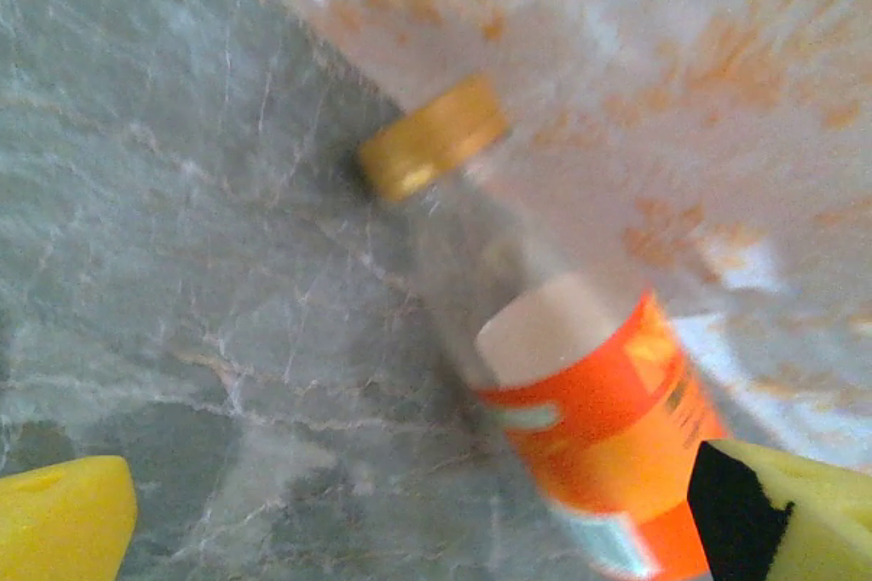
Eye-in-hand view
Suppose you drive the end effector forward by 100 mm. Would you still come up short of the bottle? -> No
What's the left-right separation from the fingertips to the bottle? -> Right: 38 mm
